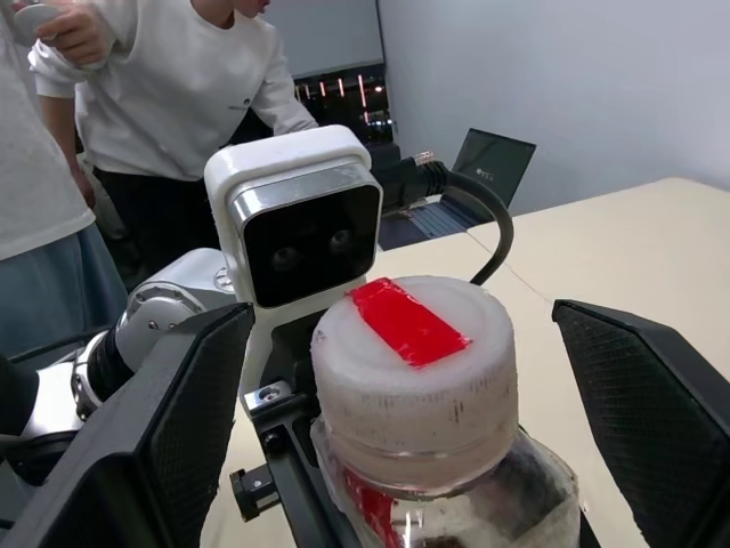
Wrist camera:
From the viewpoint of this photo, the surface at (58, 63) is 86.9 cm away.
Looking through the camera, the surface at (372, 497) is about 9.2 cm away.
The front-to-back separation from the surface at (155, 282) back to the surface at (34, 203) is 51.5 cm.
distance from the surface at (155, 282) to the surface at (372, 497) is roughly 19.2 cm
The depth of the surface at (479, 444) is 8.5 cm.
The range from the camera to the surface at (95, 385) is 26.3 cm.
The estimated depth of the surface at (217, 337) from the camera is 8.1 cm.
